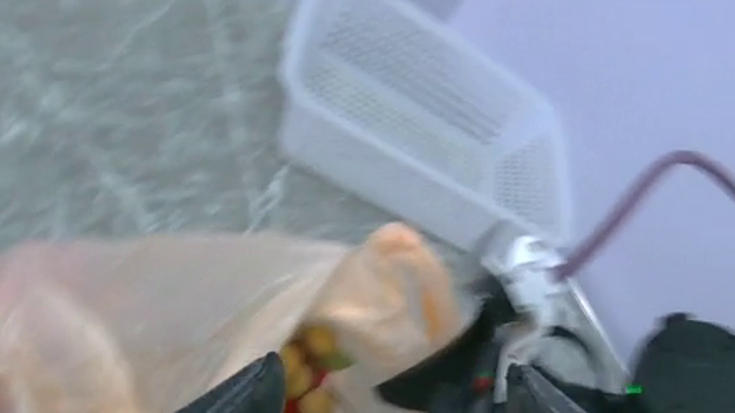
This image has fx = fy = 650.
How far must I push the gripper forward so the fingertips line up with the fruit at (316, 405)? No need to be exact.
~5 inches

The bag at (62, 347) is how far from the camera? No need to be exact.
~12 inches

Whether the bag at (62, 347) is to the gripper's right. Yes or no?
No

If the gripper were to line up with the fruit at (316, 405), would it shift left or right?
Left

